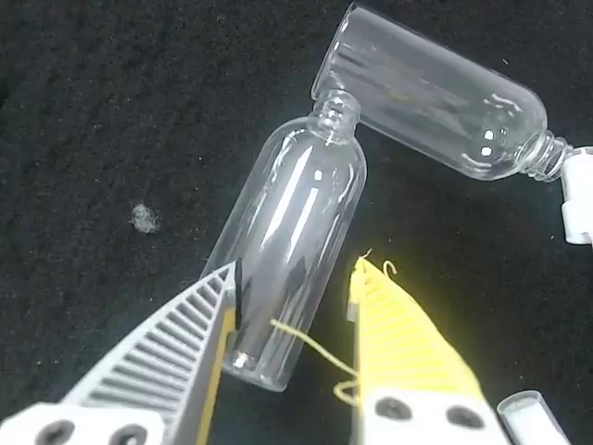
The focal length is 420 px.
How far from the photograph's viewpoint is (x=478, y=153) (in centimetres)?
17.0

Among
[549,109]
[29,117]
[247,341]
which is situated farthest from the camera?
[549,109]

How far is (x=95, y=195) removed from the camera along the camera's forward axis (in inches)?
6.66

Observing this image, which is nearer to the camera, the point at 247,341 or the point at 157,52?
the point at 247,341

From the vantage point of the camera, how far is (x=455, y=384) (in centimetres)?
8.5

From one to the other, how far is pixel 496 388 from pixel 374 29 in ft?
0.503

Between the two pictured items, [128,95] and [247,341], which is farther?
[128,95]

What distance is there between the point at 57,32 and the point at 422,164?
0.174 m

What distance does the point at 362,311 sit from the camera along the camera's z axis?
0.370 feet

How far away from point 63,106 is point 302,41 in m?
0.112

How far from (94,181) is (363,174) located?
10.7 centimetres

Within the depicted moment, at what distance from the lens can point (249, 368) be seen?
137 mm

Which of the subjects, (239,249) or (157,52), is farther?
(157,52)

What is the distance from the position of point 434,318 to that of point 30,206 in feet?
0.558

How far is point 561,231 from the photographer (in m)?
0.201

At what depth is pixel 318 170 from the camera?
0.494ft

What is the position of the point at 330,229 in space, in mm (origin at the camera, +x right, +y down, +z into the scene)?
(16, 5, 150)

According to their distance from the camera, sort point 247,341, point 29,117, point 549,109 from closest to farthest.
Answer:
point 247,341 → point 29,117 → point 549,109

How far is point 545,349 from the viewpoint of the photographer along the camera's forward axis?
0.184 metres

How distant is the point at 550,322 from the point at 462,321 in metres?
0.042

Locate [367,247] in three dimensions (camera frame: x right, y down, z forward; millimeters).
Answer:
(36, 13, 184)

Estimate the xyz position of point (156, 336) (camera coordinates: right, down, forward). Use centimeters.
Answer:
(-2.9, 2.7, 9.4)

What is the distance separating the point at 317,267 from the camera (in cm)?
14.8
